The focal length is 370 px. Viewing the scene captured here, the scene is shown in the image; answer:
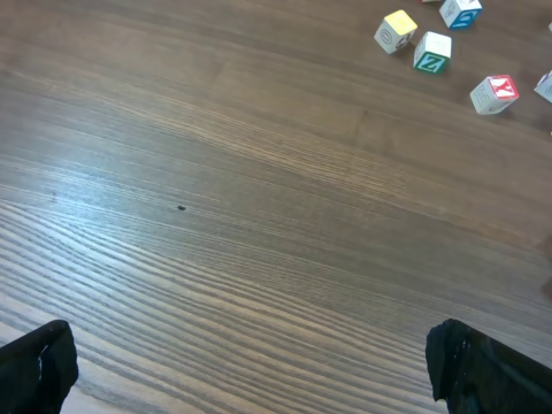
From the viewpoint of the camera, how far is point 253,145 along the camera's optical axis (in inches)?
15.02

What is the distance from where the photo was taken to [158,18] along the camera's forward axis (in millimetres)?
419

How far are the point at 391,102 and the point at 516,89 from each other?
16.9 cm

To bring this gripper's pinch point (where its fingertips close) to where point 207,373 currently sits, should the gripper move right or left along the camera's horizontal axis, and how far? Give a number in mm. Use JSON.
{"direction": "left", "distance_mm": 51}

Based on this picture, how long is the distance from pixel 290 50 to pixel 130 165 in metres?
0.225

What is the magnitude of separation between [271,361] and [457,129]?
322 mm

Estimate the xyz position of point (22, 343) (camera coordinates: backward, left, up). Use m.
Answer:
(-0.075, 0.053, -0.029)

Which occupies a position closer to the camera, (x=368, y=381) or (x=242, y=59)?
(x=368, y=381)

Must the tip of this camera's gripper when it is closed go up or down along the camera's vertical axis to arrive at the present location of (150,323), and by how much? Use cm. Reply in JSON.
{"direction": "down", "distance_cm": 6.4}

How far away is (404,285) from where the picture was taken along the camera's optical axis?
35.6 centimetres

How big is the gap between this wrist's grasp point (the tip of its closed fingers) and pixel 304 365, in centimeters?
24.5

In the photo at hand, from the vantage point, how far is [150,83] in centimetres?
38.8

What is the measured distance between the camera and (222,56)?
16.32 inches

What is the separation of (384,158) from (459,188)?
0.085 metres

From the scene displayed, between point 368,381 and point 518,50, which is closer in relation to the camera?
point 368,381

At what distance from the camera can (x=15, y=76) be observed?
36.6 centimetres

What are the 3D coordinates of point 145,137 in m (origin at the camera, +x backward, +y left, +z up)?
(-0.366, 0.130, 0.069)

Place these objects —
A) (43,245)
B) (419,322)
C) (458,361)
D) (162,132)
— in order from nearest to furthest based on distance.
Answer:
(458,361) < (43,245) < (419,322) < (162,132)

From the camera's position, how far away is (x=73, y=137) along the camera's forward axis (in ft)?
1.160

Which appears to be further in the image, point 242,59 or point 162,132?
point 242,59

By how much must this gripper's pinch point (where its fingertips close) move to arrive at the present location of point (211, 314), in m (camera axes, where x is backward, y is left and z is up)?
(-0.223, 0.051, -0.059)

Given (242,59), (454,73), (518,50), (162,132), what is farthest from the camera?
(518,50)

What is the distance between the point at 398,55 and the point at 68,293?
437 millimetres

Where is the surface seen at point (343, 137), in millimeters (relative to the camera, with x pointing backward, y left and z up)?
(-402, -71, 74)

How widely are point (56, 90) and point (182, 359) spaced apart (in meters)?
0.293

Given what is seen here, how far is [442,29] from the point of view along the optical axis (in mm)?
482

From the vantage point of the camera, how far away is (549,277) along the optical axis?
382 mm
